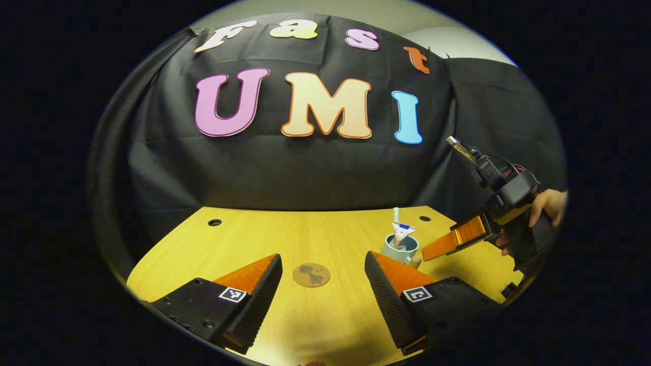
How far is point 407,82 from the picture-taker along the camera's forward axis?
1.788ft

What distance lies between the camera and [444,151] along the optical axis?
68.9 centimetres

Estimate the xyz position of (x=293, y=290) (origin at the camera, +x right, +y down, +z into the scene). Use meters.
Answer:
(-0.066, 0.236, 0.255)

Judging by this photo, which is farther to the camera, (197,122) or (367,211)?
(367,211)

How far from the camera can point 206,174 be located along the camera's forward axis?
0.50 m

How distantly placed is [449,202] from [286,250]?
2.845 feet

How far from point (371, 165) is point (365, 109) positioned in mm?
260

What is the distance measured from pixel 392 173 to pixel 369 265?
62.9 cm

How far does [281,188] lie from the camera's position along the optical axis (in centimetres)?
60.0

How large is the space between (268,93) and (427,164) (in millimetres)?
806

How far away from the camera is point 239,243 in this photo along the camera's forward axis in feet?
1.26

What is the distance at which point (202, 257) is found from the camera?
0.933 feet

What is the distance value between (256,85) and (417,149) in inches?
29.42

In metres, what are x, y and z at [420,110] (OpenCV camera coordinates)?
(0.453, -0.409, 0.605)

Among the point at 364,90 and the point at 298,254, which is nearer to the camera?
the point at 298,254

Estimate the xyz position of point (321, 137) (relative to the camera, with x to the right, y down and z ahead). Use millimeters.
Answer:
(-18, -198, 563)

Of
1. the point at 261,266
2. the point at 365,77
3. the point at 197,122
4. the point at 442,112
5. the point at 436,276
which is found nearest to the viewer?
the point at 261,266

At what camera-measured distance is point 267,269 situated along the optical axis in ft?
0.35

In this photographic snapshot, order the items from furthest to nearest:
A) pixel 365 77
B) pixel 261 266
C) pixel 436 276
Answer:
pixel 365 77, pixel 436 276, pixel 261 266

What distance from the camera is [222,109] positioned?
1.405 feet

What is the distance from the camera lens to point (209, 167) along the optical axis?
1.615 feet

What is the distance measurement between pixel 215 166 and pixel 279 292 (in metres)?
0.52

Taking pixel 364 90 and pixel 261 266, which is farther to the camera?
pixel 364 90
